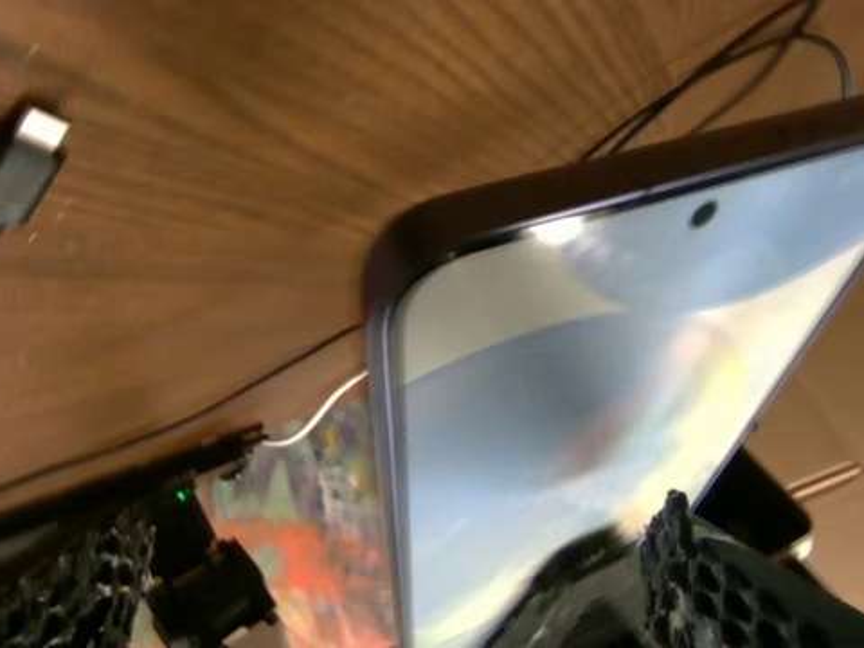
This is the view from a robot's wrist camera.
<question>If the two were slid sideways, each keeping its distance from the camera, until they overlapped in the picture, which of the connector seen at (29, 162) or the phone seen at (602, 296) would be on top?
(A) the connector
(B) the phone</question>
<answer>B</answer>
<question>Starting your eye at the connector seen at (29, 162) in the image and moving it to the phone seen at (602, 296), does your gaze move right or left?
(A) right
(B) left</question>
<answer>A</answer>
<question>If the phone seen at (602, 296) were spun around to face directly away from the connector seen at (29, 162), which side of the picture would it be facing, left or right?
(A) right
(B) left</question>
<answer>A</answer>
